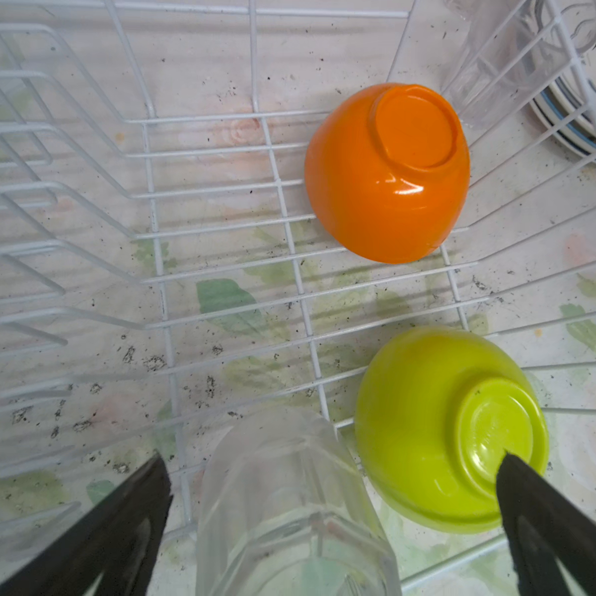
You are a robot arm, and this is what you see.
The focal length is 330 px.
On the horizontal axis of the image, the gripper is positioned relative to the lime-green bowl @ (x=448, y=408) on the left.
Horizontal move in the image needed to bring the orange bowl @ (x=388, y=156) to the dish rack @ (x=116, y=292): left.
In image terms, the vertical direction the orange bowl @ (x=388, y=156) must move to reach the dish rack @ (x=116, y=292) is down.
